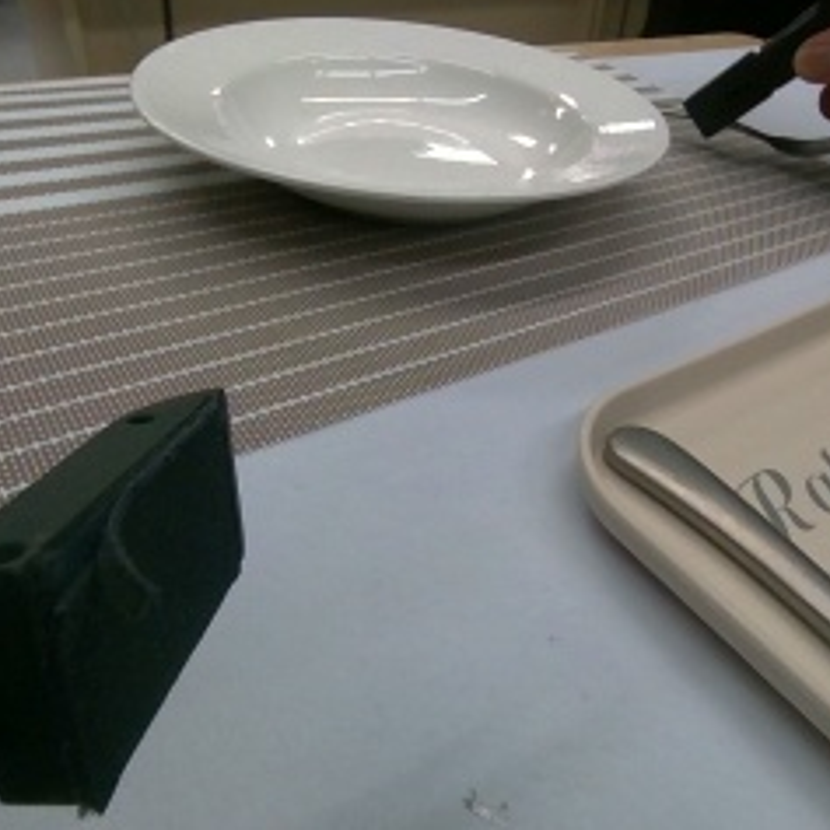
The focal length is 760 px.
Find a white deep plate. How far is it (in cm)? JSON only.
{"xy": [418, 120], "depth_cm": 35.9}
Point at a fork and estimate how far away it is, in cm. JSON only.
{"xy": [807, 148], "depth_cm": 40.4}
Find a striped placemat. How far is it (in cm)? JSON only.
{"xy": [33, 274], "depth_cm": 23.6}
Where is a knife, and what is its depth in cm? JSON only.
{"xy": [646, 457], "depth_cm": 19.3}
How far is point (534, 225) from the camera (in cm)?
30.8
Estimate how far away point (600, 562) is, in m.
0.18
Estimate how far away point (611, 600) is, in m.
0.17
